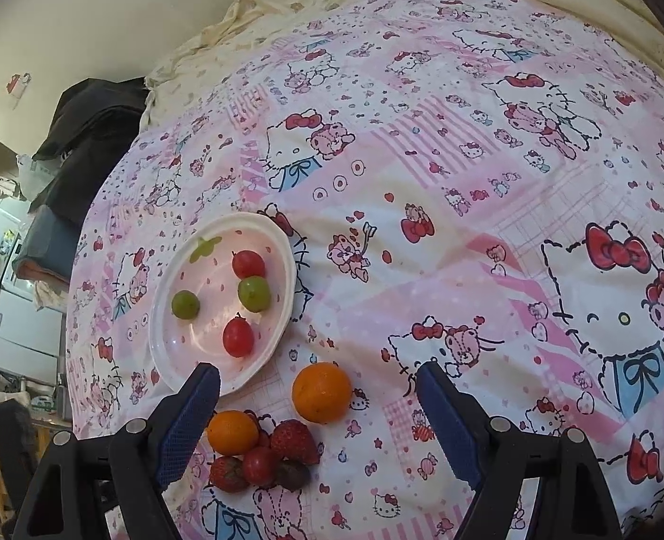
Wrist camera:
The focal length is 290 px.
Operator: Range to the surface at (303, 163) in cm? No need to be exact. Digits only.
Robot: 30
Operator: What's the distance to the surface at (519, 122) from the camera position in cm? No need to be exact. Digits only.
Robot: 20
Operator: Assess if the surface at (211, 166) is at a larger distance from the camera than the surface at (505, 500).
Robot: yes
